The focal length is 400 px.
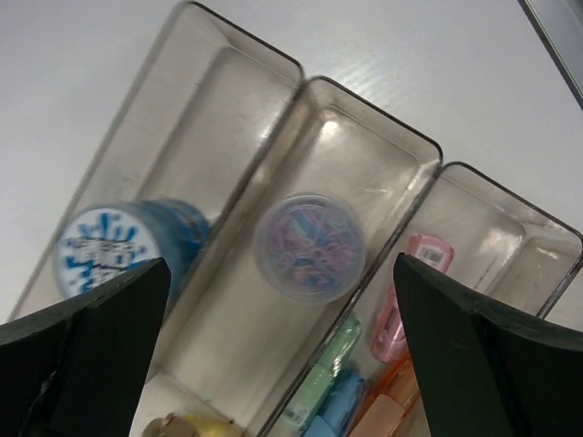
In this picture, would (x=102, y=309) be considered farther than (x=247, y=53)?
No

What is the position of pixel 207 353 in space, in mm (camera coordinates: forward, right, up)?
(274, -58, -94)

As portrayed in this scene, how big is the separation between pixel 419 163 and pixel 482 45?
3.19 inches

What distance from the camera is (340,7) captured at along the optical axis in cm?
24.7

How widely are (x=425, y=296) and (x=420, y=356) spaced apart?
0.020m

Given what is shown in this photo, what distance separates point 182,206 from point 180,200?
12mm

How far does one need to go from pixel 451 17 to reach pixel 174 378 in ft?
0.988

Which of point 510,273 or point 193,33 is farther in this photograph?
point 193,33

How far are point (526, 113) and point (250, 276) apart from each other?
0.661 feet

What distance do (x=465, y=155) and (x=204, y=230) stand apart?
17.1cm

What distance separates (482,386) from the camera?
8.1cm

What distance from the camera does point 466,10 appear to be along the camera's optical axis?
23.7cm

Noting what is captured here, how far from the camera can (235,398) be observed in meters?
0.273

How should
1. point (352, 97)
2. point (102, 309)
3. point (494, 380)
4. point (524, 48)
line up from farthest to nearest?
point (524, 48) → point (352, 97) → point (102, 309) → point (494, 380)

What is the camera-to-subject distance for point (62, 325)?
0.279ft

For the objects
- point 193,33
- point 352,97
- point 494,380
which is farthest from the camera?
point 193,33

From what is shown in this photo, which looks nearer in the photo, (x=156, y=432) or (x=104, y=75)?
(x=156, y=432)

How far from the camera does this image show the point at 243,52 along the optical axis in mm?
256

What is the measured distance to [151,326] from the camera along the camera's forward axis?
0.432ft

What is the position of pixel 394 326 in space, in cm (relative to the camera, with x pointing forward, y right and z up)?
(24.2, 6.4, -6.7)

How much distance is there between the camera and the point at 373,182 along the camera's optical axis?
25.0 centimetres

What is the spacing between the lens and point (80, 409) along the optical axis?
0.090 m

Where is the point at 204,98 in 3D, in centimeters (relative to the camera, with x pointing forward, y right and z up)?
(26.2, -5.8, 8.0)
